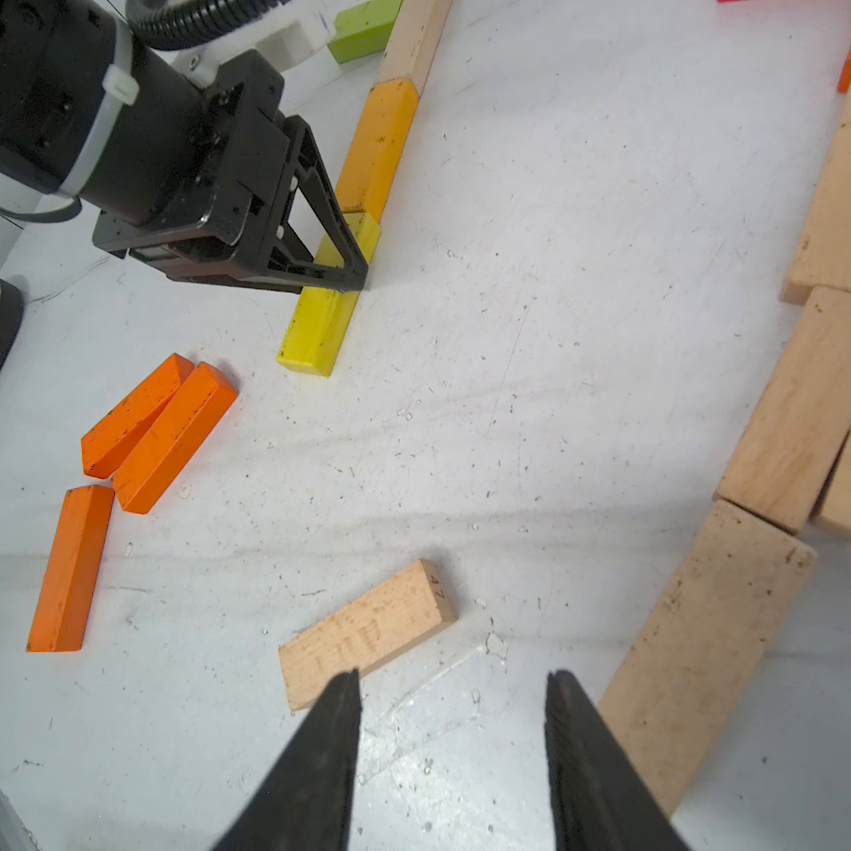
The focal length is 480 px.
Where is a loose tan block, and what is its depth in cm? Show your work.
Location: (367, 632)
Opposite edges: (284, 681), (443, 586)
Size in the image = sqrt((443 - 284)^2 + (681 - 586)^2) = 185 px
Actual size: about 7.7 cm
Distance = focal length * actual size / size in the image = 480 * 7.7 / 185 = 20.0 cm
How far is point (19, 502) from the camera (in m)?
0.35
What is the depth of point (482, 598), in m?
0.19
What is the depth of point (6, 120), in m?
0.15
